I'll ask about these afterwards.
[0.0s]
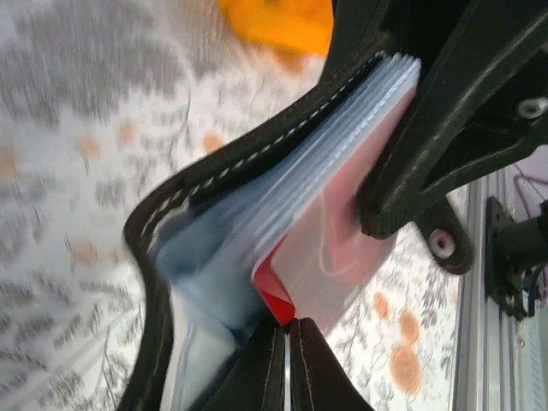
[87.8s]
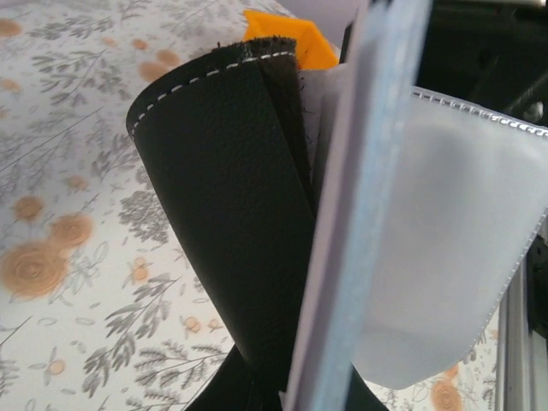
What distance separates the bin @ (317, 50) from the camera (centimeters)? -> Looking through the camera, the bin @ (317, 50) is about 54.1 centimetres away.
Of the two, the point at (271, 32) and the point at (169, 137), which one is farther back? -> Between the point at (271, 32) and the point at (169, 137), the one lying at greater depth is the point at (271, 32).
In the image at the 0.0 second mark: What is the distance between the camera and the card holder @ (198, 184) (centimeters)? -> The distance from the camera to the card holder @ (198, 184) is 6.2 centimetres.
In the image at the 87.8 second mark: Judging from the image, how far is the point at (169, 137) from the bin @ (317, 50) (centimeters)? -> The vector from the point at (169, 137) to the bin @ (317, 50) has a length of 52.4 centimetres.
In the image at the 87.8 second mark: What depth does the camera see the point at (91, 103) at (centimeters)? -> The camera's distance to the point at (91, 103) comes out to 39.8 centimetres.
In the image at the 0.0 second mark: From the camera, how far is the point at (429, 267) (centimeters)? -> Seen from the camera, the point at (429, 267) lies at a depth of 40.6 centimetres.
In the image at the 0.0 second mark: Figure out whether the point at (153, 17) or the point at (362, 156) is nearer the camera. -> Comparing the point at (362, 156) with the point at (153, 17), the nearer to the camera is the point at (362, 156).
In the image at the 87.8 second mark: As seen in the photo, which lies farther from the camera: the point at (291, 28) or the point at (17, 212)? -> Of the point at (291, 28) and the point at (17, 212), the one with the larger depth is the point at (291, 28).
